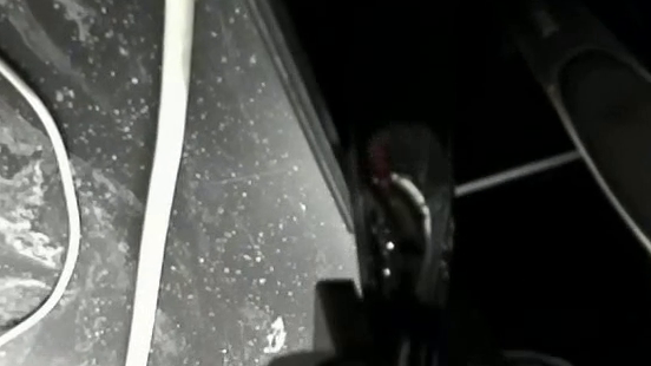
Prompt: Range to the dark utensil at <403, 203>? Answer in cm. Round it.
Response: About 16 centimetres.

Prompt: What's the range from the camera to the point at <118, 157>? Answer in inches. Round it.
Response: About 12 inches from the camera.

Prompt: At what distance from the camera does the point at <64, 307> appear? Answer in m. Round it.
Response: About 0.36 metres from the camera.

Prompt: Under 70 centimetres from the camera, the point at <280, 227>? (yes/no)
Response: Yes

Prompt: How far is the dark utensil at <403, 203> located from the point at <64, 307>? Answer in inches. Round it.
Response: Roughly 9 inches in a straight line.

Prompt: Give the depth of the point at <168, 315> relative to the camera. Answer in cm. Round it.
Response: The camera is 36 centimetres from the point at <168, 315>.

